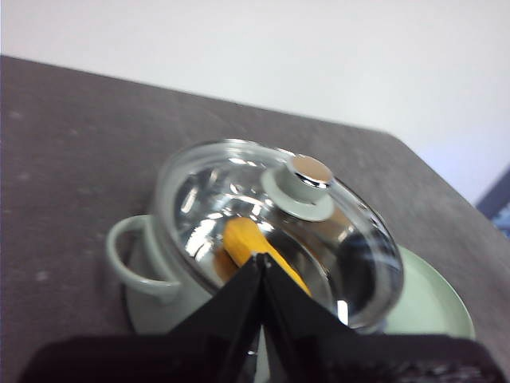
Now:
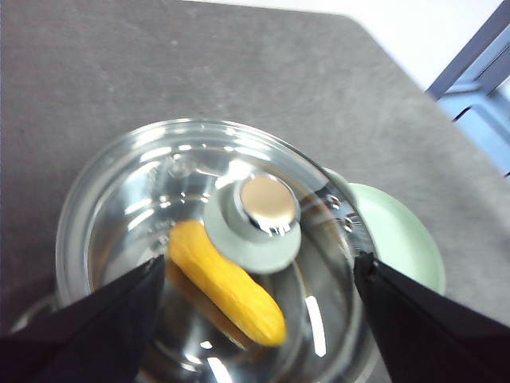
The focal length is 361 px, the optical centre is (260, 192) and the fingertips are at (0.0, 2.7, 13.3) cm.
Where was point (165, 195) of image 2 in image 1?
[226, 207]
